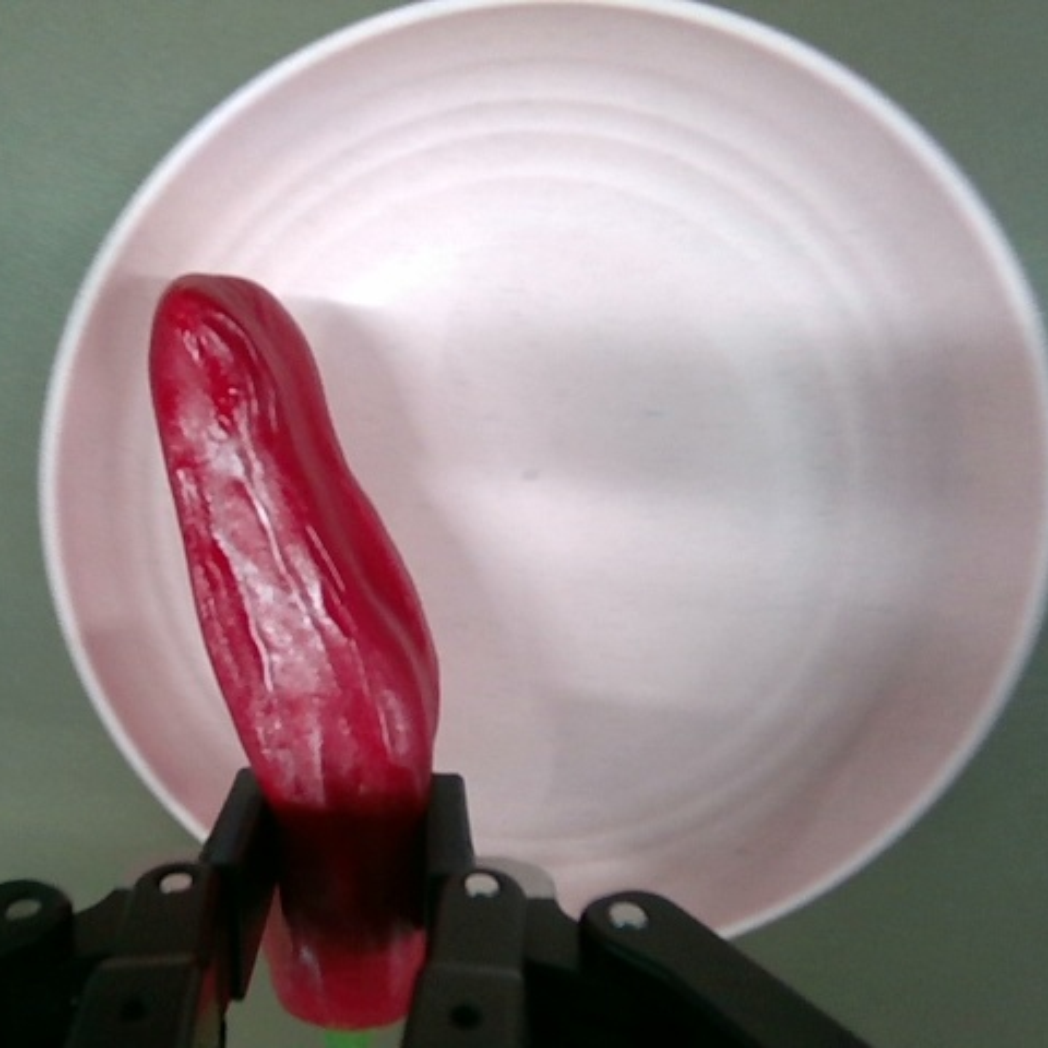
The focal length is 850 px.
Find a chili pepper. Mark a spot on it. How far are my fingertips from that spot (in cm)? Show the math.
Where the fingertips would meet: pixel (348, 853), depth ≈ 16.4 cm
Chili pepper: pixel (319, 649), depth ≈ 12.8 cm
Forward = object depth - fingertip depth = 12.8 - 16.4 = -3.6 cm
Right of the fingertips ≈ -0.2 cm
Down from the fingertips ≈ -4.5 cm
Straight-line distance = √(forward² + right² + down²) = √((-3.6)² + (-0.2)² + (-4.5)²) = 5.8 cm
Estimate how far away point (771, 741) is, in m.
0.188
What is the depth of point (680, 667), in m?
0.190
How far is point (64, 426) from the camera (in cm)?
17.5
